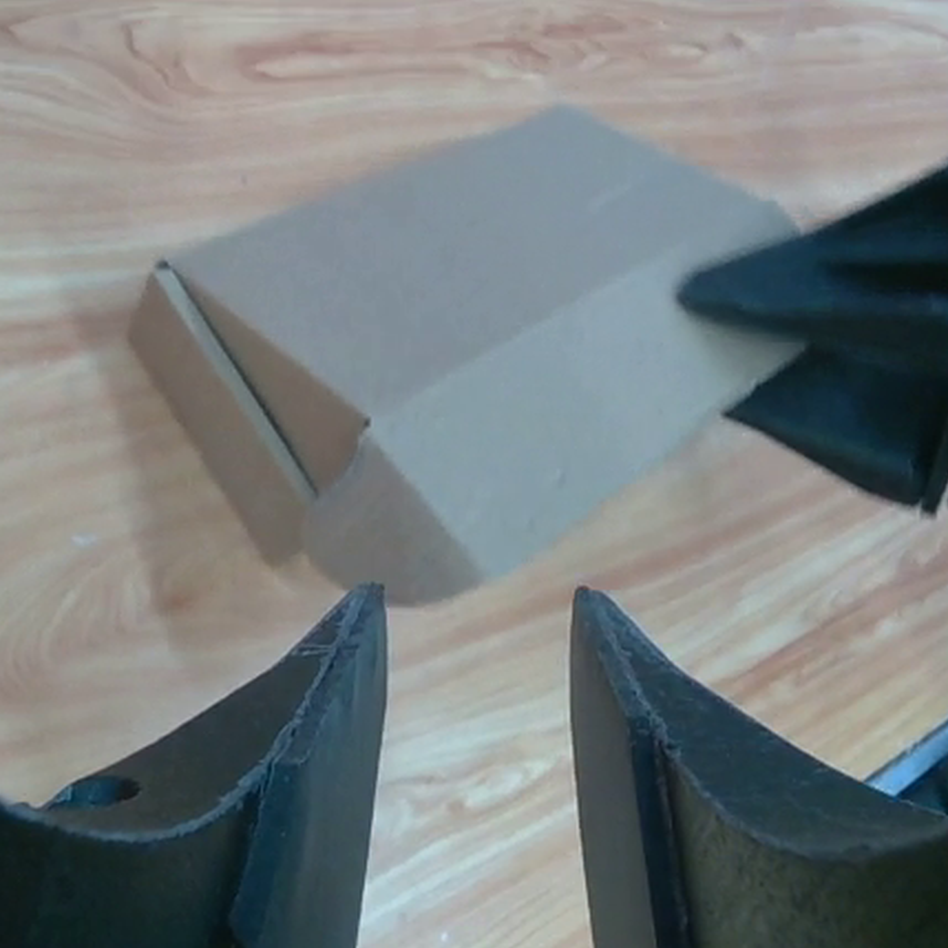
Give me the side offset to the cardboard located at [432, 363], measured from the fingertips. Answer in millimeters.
Left: 13 mm
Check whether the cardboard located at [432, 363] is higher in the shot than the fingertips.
Yes
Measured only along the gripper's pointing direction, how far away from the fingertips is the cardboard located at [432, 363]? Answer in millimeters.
Approx. 101 mm
